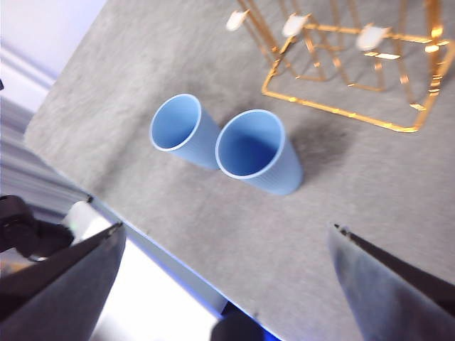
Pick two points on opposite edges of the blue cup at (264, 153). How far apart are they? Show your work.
Real span ≈ 7.8 cm
Opposite edges: (224, 171), (289, 142)
Apparent span = √((289 - 224)² + (171 - 142)²) = 71 px
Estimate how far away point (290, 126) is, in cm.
46.1
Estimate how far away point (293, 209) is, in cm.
41.3
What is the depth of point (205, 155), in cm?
44.3
